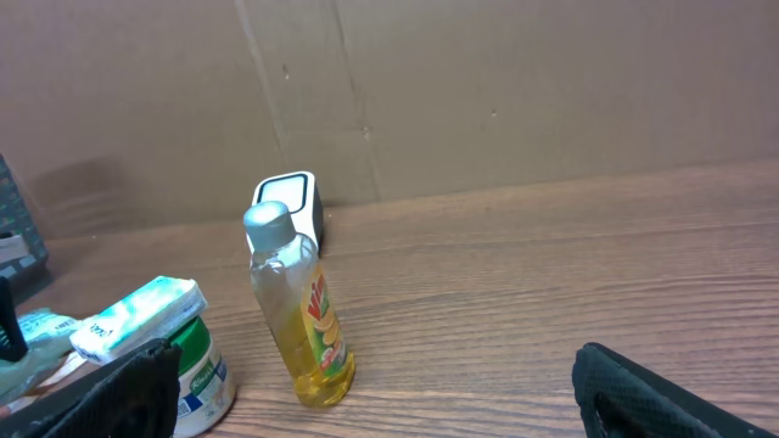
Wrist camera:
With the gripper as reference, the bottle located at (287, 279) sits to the left.
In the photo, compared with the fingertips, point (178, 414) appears lower.
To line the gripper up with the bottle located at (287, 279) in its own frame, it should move 7 centimeters left and 8 centimeters down.
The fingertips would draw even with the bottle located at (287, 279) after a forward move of 15 centimeters.
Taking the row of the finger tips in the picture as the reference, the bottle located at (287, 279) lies above it.
